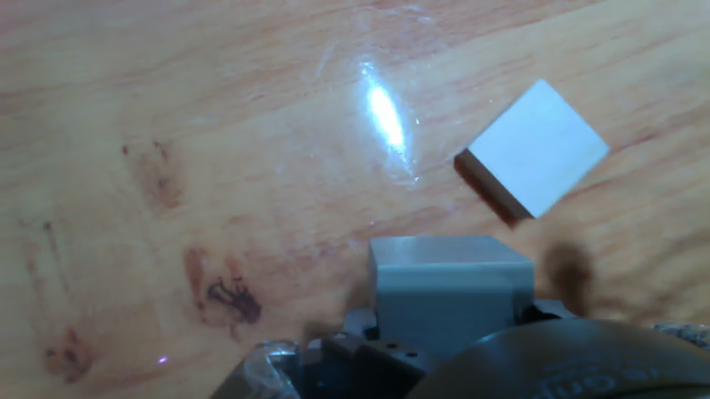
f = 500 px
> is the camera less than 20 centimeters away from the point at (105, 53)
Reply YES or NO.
NO
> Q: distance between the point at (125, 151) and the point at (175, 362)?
about 13.0 centimeters
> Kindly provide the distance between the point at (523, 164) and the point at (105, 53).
about 24.9 centimeters
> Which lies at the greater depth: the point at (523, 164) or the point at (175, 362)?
the point at (175, 362)
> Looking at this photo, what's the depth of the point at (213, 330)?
about 29.9 centimeters
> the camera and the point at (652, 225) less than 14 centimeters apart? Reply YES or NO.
NO
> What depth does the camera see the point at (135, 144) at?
about 30.1 centimeters
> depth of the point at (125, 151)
about 30.1 centimeters
